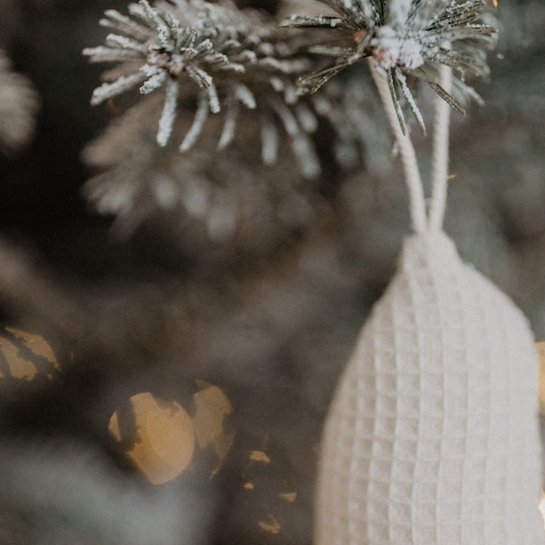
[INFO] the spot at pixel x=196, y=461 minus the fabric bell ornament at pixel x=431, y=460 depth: 13.3 centimeters
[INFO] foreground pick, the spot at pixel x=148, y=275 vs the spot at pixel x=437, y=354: the spot at pixel x=437, y=354
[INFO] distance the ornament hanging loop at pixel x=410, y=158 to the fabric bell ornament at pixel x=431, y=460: 6.1 centimeters
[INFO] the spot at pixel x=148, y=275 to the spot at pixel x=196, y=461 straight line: 6.5 centimeters
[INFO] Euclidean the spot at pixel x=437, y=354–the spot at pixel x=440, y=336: 0.4 centimeters
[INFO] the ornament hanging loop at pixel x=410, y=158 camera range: 20.2 centimeters
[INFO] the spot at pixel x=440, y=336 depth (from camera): 20.7 centimeters
